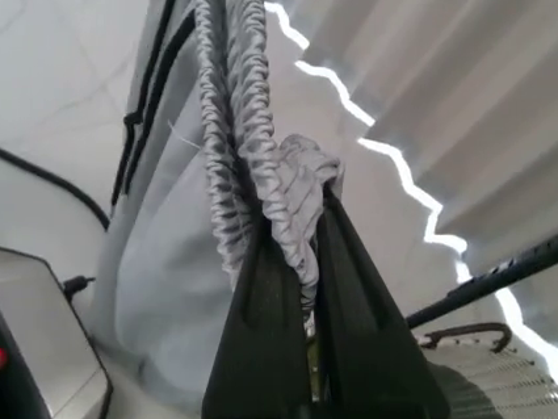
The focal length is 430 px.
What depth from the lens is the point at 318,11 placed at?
152.2 cm

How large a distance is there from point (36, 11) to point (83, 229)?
0.833 m

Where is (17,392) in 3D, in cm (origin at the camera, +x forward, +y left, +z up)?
(60.0, 38.4, -26.9)

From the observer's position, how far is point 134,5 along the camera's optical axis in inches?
59.00

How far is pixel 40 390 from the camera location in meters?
0.605

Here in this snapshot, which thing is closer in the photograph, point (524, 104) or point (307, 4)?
point (524, 104)

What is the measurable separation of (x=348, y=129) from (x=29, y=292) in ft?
3.842

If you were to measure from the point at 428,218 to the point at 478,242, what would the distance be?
0.174 m

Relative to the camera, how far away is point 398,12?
1.323 meters

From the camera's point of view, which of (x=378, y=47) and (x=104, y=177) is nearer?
(x=104, y=177)

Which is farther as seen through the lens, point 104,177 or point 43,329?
point 104,177

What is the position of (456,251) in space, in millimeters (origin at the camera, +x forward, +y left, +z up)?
(1414, -584, -139)

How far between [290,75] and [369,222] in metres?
0.634

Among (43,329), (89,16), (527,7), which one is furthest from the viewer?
(89,16)

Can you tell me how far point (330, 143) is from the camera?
57.63 inches

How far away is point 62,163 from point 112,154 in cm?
13.2

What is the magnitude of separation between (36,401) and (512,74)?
1.290m

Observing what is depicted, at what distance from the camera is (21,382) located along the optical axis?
23.74 inches

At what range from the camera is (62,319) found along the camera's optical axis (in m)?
0.672

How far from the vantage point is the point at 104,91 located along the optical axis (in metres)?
1.268

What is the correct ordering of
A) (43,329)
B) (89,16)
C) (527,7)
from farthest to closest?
(89,16)
(527,7)
(43,329)

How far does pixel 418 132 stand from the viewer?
1.421 meters

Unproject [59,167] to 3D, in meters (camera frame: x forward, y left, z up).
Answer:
(1.079, 0.572, 0.110)
